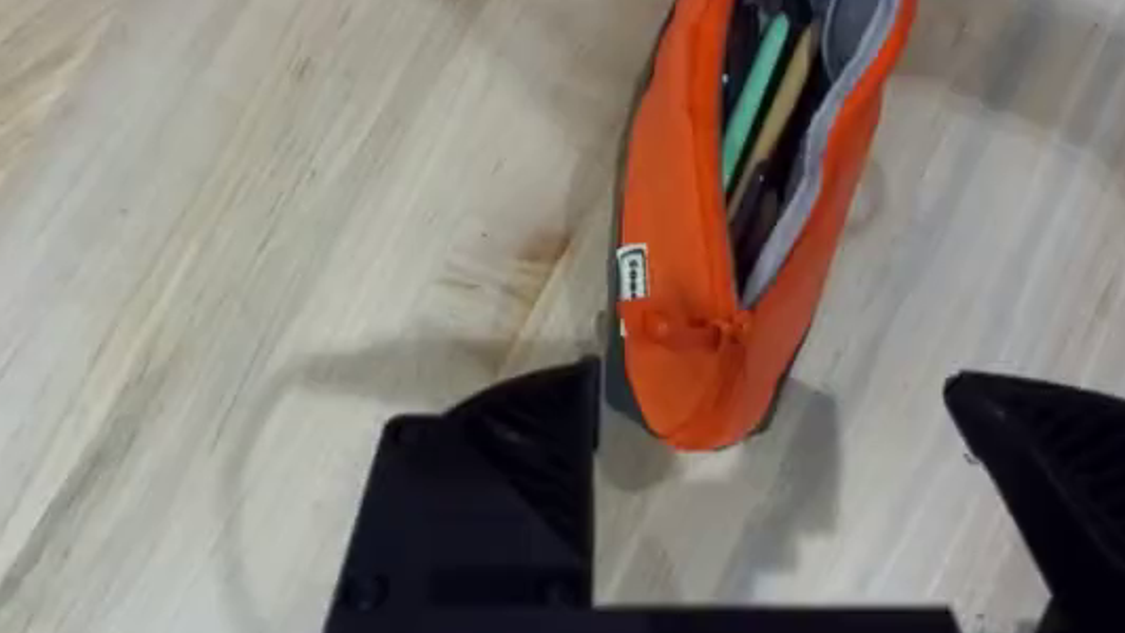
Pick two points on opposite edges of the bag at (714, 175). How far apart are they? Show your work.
True span ≈ 9.2 cm
Opposite edges: (626, 145), (844, 219)
Span in the image = √((844 - 626)² + (219 - 145)²) = 230 px
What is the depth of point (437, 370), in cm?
35.0
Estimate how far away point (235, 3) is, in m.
0.354
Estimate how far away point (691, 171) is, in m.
0.276
